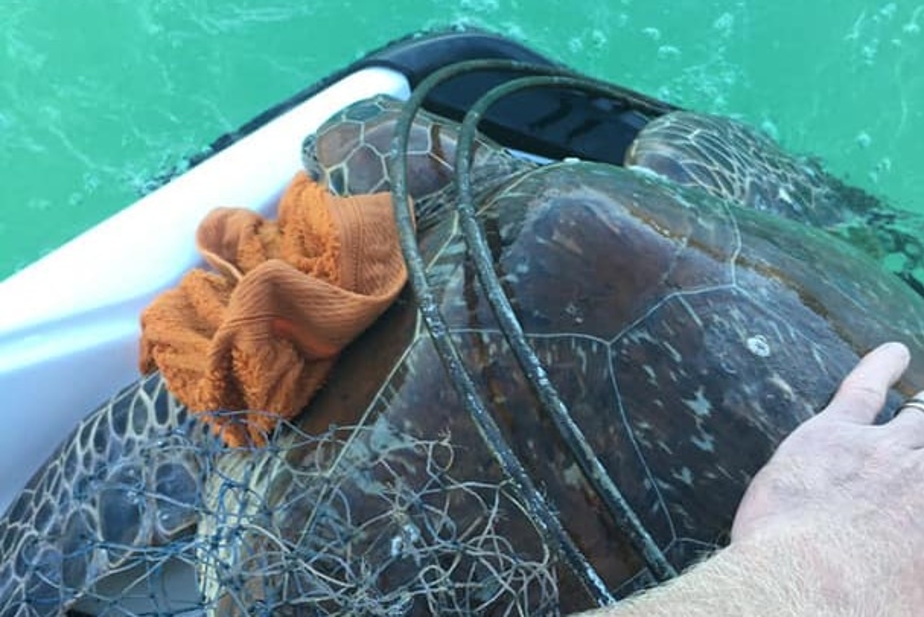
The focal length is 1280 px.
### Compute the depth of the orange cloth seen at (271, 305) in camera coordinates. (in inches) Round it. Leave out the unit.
41

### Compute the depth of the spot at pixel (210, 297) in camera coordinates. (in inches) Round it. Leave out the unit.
47

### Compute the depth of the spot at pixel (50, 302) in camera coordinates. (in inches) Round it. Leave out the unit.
52

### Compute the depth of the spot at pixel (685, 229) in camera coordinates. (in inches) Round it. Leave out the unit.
42

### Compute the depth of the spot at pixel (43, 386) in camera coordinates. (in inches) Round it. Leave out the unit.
52

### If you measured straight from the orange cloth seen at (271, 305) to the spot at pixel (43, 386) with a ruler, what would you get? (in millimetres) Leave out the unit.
416

